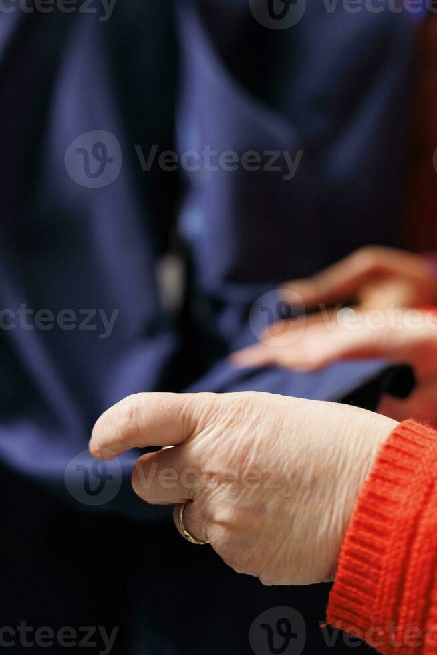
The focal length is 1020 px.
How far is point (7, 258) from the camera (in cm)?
57.8
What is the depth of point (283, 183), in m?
0.652
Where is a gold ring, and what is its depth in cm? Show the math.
Position in the image: (186, 531)
Opposite edges: (179, 507), (198, 545)
Apparent size = √((198 − 179)² + (545 − 507)²) = 42 px
Physical size ≈ 2.0 cm
Distance from the camera = focal length × physical size ÷ apparent size = 1020 × 2.0 ÷ 42 = 48.6 cm
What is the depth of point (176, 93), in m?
0.664
